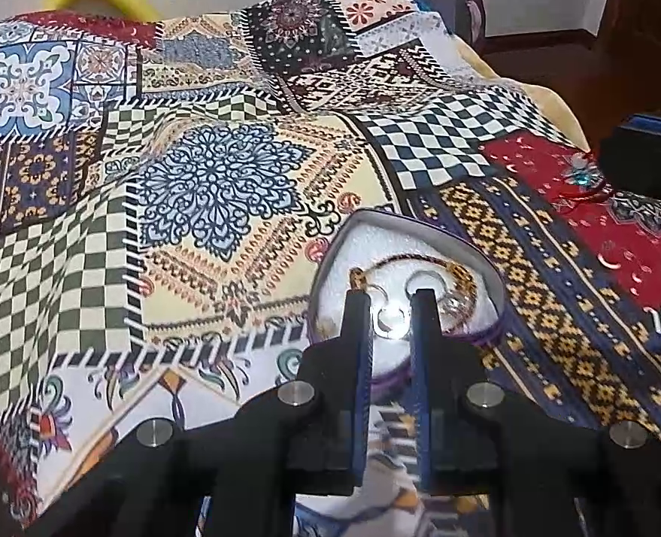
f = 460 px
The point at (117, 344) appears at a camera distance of 228 mm.
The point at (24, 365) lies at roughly 240 mm from the camera.
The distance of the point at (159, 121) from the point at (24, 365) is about 289 mm.
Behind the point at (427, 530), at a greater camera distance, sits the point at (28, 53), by 243 mm.
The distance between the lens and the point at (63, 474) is 170 mm.
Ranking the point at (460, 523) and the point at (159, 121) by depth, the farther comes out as the point at (159, 121).
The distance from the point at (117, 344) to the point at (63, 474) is 80 mm.
